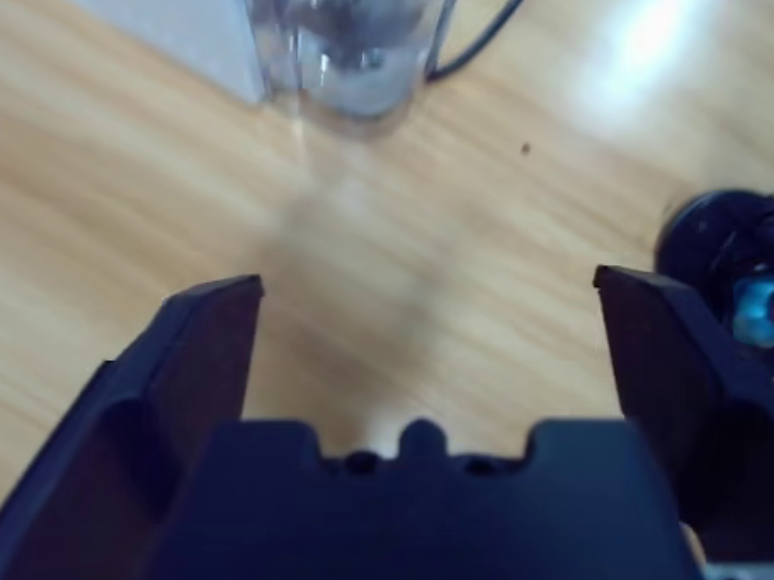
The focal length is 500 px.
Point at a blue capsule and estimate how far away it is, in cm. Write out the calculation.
Location: (756, 329)
Opposite edges: (758, 276), (758, 347)
Apparent size = 347 − 276 = 71 px
Real size ≈ 3.7 cm
Distance from the camera = focal length × real size / apparent size = 500 × 3.7 / 71 = 26.1 cm
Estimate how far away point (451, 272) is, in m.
0.27
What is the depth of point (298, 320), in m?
0.25
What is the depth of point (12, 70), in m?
0.24
